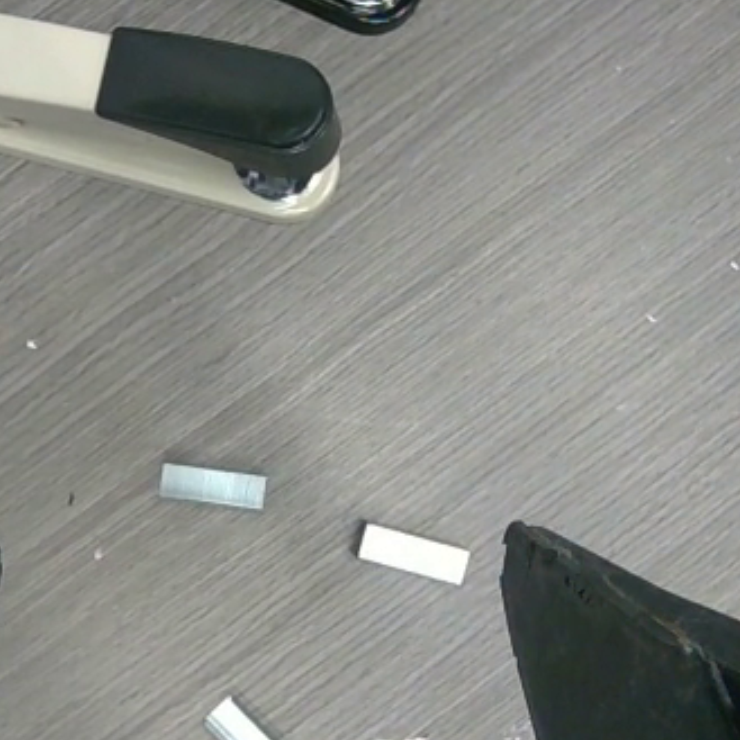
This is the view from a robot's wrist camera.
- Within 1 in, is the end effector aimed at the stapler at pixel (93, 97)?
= no
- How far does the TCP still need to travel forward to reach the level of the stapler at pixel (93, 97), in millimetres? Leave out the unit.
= 143
